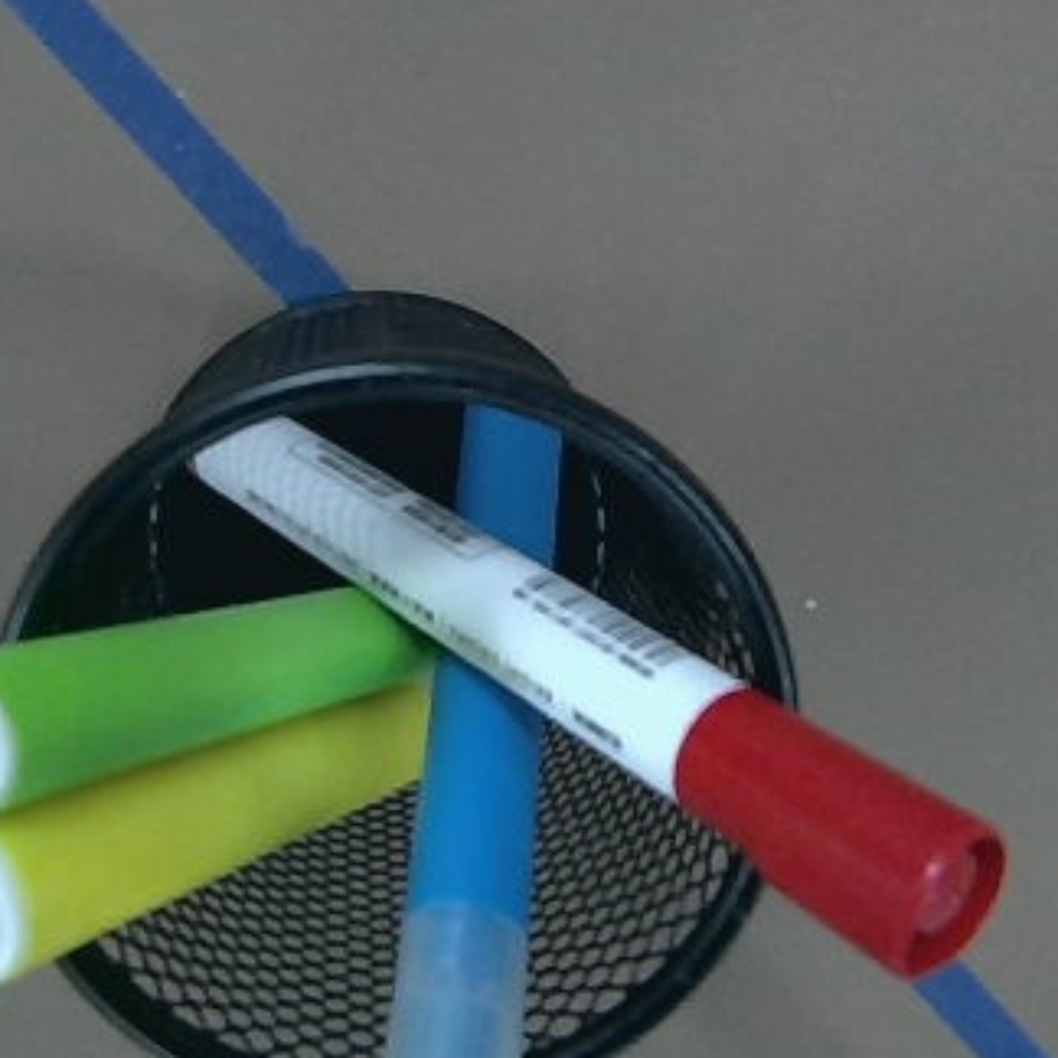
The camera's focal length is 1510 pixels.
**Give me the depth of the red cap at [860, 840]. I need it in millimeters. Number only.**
139

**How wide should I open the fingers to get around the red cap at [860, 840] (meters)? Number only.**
0.015

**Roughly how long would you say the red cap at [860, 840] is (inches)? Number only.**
1.3

